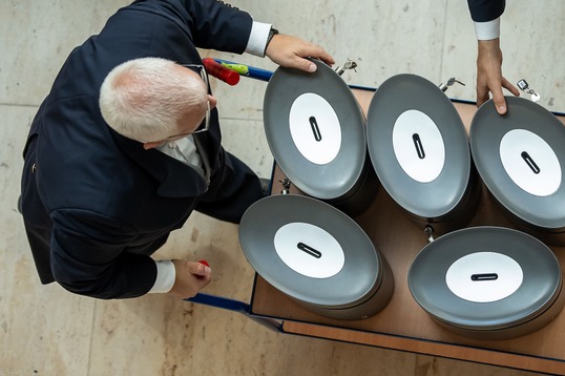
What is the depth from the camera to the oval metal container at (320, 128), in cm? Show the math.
Opposite edges: (318, 59), (349, 215)
Actual size across the line of sight ≈ 40.1 cm
Size in the image = sqrt((349 - 318)^2 + (215 - 59)^2) = 159 px
Focal length ≈ 1470 px
Depth = focal length * actual size / size in the image = 1470 * 40.1 / 159 = 370.7 cm
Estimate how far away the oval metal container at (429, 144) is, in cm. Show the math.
Opposite edges: (396, 75), (445, 232)
Actual size across the line of sight ≈ 40.8 cm
Size in the image = sqrt((445 - 396)^2 + (232 - 75)^2) = 164 px
Depth = focal length * actual size / size in the image = 1470 * 40.8 / 164 = 365.7 cm
